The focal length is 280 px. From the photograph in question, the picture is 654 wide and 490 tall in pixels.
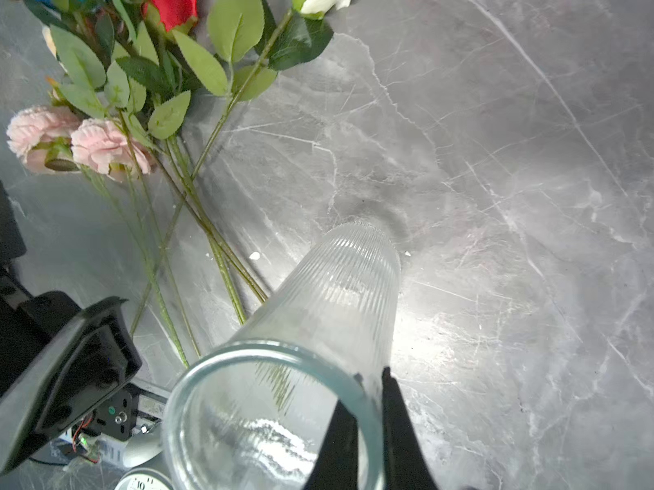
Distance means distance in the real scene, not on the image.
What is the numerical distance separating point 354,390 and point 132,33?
0.381 meters

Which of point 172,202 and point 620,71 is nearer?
point 620,71

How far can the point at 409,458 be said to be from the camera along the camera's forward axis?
6.1 centimetres

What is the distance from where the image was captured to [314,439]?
11.6cm

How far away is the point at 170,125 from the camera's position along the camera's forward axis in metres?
0.307

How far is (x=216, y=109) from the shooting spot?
0.333m

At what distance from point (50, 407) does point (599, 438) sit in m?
0.408

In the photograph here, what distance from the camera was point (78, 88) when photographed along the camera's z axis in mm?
320

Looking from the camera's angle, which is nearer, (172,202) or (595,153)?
(595,153)

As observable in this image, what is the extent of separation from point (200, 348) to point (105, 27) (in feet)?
1.109

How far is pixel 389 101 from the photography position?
10.54 inches

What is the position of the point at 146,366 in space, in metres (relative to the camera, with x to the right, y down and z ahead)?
(-0.231, 0.148, 0.405)

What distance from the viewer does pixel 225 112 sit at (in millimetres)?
303

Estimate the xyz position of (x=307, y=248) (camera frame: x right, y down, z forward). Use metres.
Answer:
(-0.018, 0.003, 0.313)

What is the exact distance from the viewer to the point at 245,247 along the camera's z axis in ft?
1.111

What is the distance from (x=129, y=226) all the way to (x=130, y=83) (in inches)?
6.33

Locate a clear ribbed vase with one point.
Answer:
(339, 288)

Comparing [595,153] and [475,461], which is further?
[475,461]
